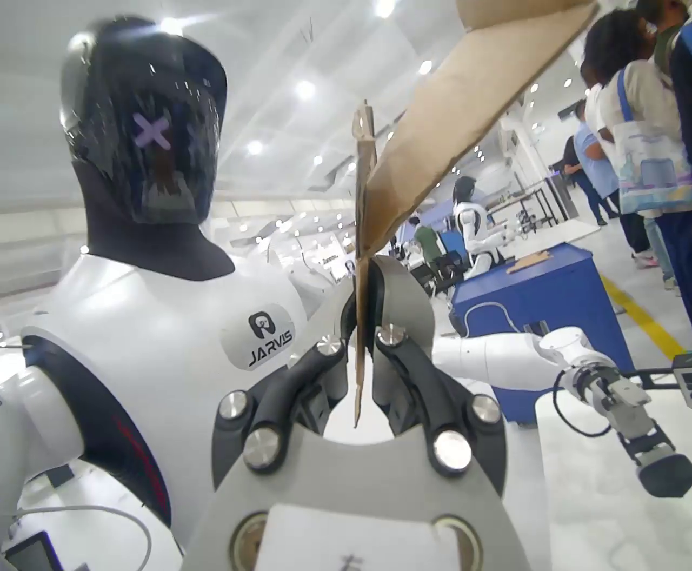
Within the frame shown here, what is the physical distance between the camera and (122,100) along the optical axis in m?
0.22

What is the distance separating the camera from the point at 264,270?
383 mm

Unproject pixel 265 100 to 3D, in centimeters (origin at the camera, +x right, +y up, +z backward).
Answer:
(-147.6, 258.1, -386.6)

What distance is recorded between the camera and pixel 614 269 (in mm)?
2466

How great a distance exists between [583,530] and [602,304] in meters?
1.03

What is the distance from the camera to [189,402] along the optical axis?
0.23 m

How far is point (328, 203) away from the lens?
6.28m

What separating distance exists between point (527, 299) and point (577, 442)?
0.79 meters

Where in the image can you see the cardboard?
(432, 135)

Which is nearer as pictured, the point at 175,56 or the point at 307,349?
the point at 307,349

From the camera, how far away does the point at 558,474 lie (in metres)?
0.45

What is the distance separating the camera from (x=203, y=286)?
28.4 centimetres

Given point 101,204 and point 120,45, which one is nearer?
point 120,45

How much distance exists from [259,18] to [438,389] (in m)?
4.36

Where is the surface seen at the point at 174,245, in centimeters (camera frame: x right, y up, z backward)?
(-22.2, 2.7, -29.5)

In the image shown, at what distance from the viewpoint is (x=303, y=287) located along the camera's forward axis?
19.60 inches

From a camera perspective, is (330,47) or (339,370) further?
(330,47)

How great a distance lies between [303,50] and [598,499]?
4777mm
